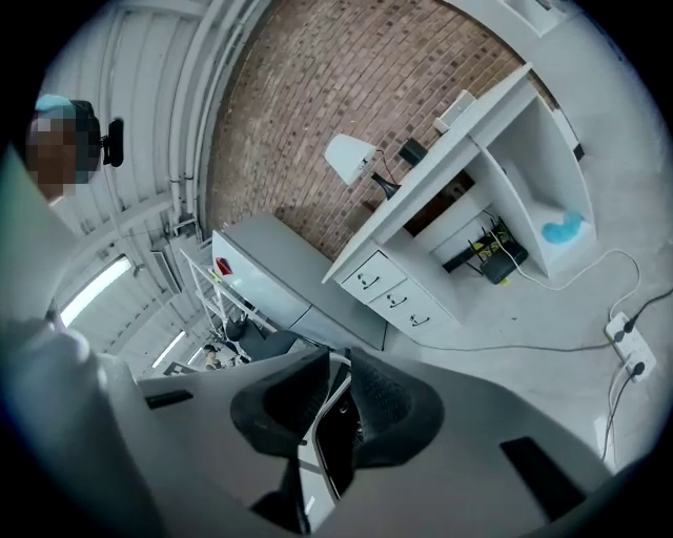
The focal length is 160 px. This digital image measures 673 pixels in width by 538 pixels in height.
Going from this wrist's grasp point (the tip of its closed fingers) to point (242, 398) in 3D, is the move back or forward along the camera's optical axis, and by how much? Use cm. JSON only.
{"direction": "back", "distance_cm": 5.9}

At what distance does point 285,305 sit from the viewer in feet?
3.498

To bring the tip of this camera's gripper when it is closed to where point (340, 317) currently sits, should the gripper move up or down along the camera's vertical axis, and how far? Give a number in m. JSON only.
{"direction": "down", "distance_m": 0.293}

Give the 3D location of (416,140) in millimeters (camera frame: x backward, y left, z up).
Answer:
(-737, -461, 771)

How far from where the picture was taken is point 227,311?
5.871 ft

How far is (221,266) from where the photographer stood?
3.397 feet

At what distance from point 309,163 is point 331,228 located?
1.761 ft

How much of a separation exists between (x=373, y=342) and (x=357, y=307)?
30.0 centimetres

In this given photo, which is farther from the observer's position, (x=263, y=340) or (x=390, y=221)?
(x=263, y=340)

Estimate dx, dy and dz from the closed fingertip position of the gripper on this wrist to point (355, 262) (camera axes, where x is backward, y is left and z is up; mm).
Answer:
(-613, -81, 84)

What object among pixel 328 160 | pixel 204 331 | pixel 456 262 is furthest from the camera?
pixel 204 331

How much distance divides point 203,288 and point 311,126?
7.119 feet

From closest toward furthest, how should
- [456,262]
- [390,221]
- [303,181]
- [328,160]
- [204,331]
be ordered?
1. [390,221]
2. [328,160]
3. [456,262]
4. [303,181]
5. [204,331]

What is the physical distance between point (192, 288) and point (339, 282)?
13.296 ft

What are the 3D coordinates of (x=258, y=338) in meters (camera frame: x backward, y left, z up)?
(-1.163, 0.673, -0.577)

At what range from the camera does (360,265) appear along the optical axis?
0.723 m

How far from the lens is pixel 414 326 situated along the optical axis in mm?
840

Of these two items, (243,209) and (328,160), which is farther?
(243,209)

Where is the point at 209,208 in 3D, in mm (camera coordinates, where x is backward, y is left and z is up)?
(-1672, 1713, 800)

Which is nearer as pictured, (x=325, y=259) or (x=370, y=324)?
(x=370, y=324)

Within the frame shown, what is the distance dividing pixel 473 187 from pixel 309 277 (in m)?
1.189

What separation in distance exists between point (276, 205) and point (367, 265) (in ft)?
3.635

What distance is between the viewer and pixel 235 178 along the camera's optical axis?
1291mm

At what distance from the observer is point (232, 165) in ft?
3.988

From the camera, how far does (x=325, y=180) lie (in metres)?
1.074

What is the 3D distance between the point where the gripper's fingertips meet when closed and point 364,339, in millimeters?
1108

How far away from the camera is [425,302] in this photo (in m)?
0.718
